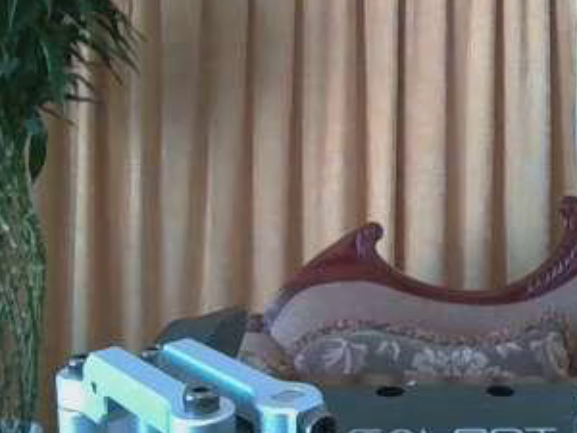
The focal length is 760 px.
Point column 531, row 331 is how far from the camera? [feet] About 6.1 ft
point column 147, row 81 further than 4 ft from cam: Yep
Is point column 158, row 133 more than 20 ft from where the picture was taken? Nope
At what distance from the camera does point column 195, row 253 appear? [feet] About 9.1 ft
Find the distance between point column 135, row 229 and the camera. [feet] About 9.1 ft
